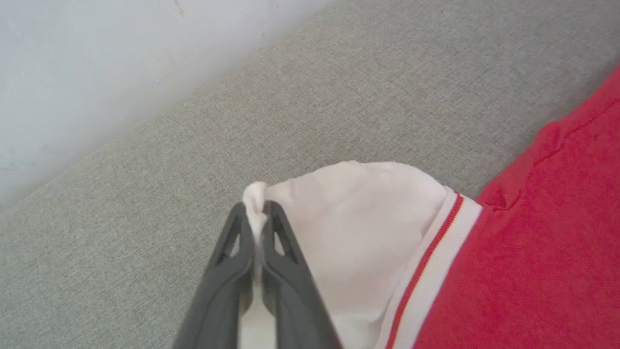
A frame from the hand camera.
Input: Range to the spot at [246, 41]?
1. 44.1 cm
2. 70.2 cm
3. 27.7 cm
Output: 1. 44.1 cm
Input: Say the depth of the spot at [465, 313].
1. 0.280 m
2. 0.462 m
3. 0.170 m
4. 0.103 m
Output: 3. 0.170 m
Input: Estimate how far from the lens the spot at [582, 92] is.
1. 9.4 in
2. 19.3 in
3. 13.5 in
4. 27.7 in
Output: 1. 9.4 in
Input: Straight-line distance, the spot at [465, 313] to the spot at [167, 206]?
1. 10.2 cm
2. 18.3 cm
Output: 2. 18.3 cm
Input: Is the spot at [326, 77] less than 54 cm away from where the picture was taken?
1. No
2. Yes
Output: 2. Yes
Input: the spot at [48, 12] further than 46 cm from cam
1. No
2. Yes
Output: 1. No
